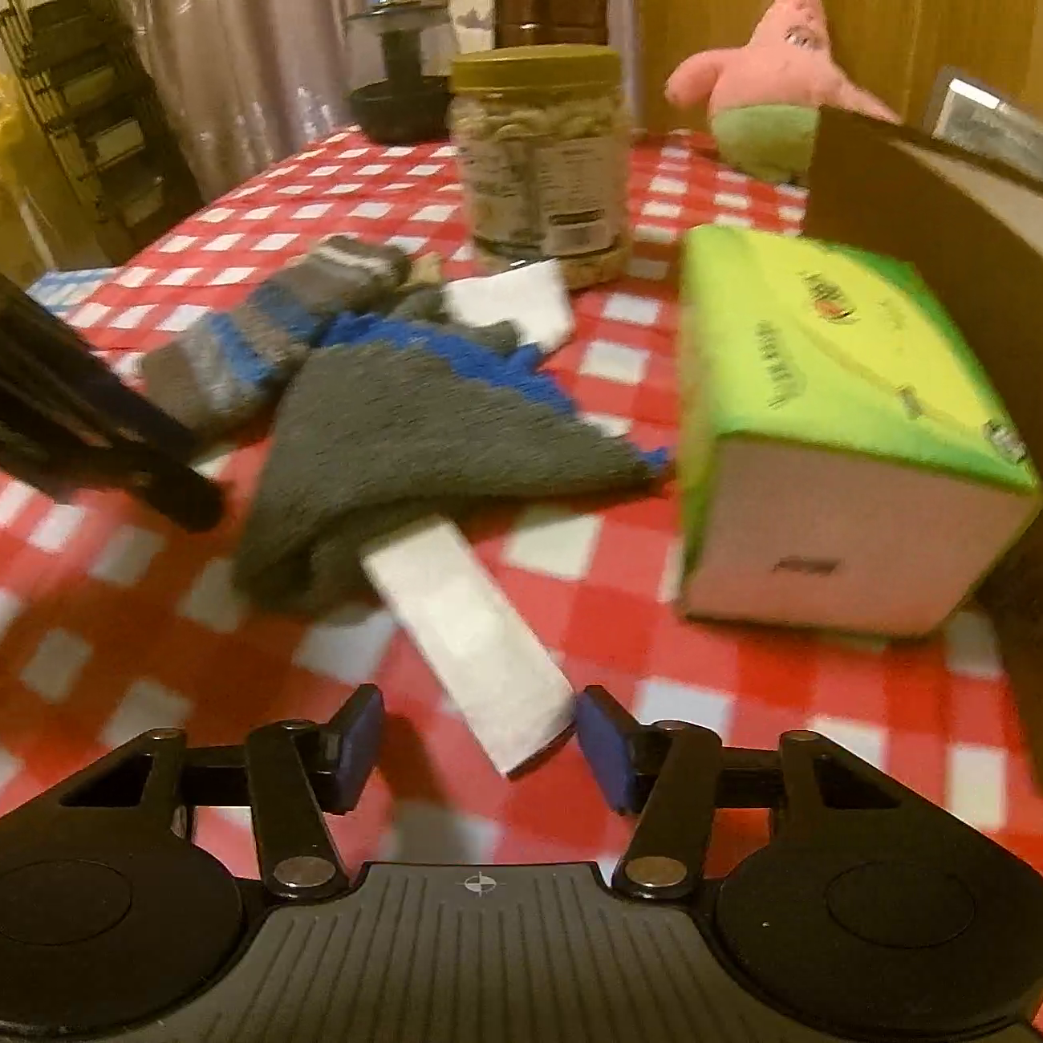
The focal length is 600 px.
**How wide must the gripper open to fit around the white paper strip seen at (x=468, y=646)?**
3.0 cm

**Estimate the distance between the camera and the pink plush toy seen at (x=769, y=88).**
34.7 cm

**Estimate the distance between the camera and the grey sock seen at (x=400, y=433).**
19.8 cm

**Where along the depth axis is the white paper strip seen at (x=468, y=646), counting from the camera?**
16.4 cm

